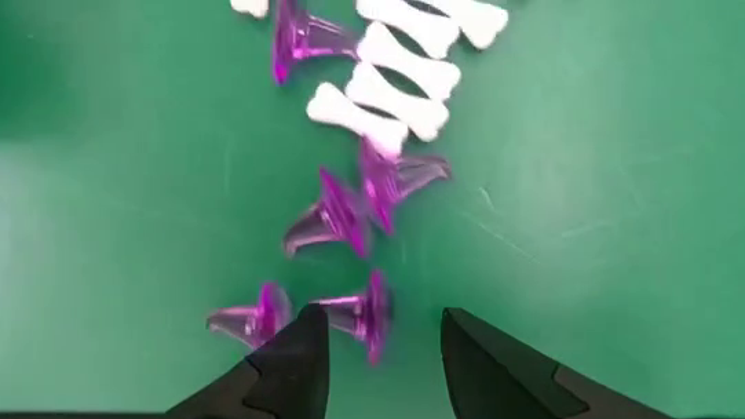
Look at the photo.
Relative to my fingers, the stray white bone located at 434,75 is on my right.
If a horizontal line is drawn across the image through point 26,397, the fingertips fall above it.
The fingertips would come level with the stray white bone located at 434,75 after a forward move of 0.018 meters.
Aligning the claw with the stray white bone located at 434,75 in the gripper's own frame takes 0.011 meters to the right and 0.057 meters up.
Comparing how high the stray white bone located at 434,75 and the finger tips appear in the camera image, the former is higher.
